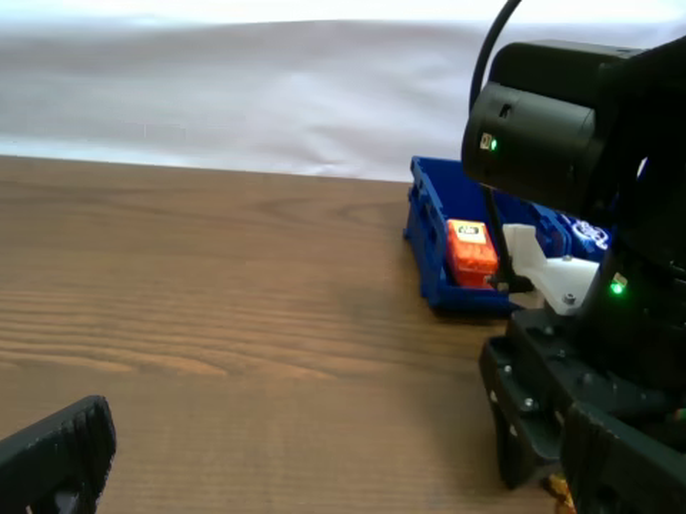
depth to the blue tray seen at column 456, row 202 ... 50 cm
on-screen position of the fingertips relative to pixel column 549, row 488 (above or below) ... Above
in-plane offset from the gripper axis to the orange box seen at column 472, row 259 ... Right by 10 cm, down by 10 cm
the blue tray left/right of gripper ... Right
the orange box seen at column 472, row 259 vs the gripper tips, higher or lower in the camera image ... Higher
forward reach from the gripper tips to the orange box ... 29 cm
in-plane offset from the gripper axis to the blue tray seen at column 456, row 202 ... Right by 11 cm, down by 9 cm
